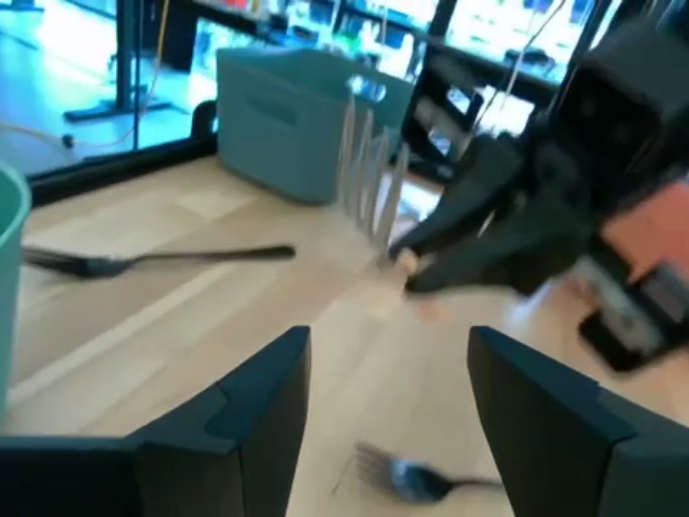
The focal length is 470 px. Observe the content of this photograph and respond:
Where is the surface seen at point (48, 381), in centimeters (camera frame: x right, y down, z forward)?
(-15.8, 6.5, 24.6)

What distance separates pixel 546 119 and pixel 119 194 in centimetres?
36.2

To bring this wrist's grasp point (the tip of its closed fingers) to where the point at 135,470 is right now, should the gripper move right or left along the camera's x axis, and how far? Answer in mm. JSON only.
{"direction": "left", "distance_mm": 26}

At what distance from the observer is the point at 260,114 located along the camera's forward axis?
473 mm

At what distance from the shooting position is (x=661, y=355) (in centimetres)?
19.6

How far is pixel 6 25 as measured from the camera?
358.9 cm

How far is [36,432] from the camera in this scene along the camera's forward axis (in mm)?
221

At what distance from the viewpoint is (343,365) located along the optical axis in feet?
1.042

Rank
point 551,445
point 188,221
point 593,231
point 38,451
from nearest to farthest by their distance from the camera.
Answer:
point 38,451
point 551,445
point 593,231
point 188,221

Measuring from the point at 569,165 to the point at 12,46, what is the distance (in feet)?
14.205

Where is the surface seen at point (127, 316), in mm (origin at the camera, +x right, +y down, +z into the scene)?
(-141, 38, 301)

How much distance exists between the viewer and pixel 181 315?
0.316 meters

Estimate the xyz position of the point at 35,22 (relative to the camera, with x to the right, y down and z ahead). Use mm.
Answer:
(-2426, -1852, 3637)

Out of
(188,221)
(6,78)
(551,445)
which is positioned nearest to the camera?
(551,445)

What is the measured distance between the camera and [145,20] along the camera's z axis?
2451 mm

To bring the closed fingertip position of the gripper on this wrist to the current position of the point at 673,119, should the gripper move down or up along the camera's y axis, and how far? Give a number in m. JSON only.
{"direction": "up", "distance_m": 0.073}

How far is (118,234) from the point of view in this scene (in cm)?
37.3

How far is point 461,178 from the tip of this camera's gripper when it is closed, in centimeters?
13.5

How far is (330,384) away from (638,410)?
246 mm

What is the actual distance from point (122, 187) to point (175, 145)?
0.318 feet

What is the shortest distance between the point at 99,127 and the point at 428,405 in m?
2.894

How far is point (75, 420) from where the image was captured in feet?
0.761

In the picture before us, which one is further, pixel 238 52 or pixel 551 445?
pixel 238 52

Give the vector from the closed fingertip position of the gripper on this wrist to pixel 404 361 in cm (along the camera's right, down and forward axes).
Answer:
(3.3, 5.4, 22.8)

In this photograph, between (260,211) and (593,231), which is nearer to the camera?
(593,231)

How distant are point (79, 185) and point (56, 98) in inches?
118.30

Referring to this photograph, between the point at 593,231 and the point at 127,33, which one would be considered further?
the point at 127,33
